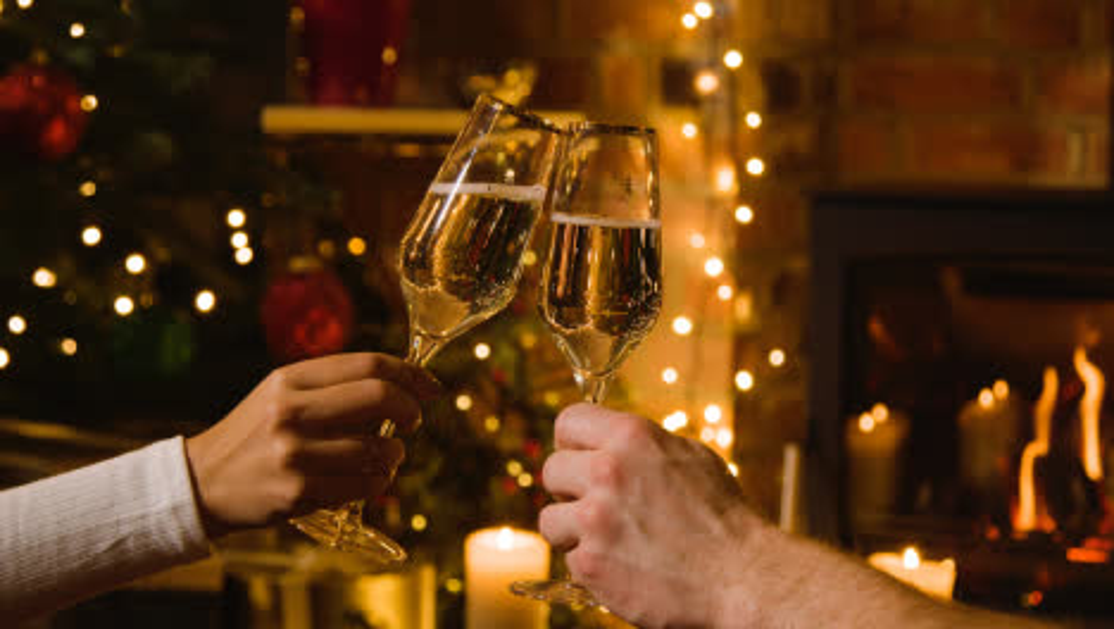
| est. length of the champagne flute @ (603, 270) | 248 millimeters |
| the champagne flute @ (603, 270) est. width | 60 millimeters |
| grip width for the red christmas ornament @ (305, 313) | 74 millimeters |
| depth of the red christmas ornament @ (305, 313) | 1448 millimeters |
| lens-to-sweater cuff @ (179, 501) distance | 1007 millimeters |
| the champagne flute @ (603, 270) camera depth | 993 millimeters |
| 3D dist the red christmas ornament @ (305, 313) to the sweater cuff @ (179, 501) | 452 millimeters |
